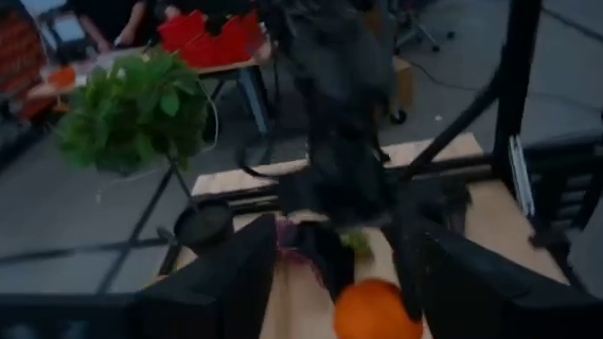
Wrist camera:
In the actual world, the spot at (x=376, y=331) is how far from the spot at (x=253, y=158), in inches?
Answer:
Close to 97.6 in.
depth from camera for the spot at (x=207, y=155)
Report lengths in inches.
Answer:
About 114.0 in from the camera.
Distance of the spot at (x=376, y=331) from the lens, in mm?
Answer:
Its depth is about 235 mm.
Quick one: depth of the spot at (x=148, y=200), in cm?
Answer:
It's roughly 255.0 cm from the lens.
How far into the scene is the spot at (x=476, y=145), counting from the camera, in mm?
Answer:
833 mm, roughly.
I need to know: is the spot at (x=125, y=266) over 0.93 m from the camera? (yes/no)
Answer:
Yes.
